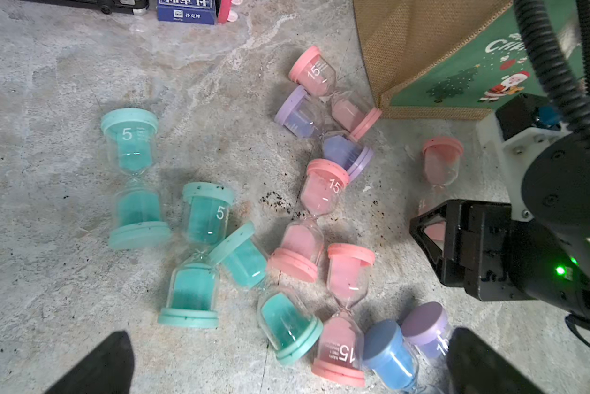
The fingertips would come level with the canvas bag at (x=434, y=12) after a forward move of 27.0 centimeters.
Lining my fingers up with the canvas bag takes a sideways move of 14.1 centimeters right.
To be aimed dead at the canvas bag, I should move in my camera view up.
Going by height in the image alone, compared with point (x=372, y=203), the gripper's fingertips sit lower.
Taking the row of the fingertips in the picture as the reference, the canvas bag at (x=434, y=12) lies above it.
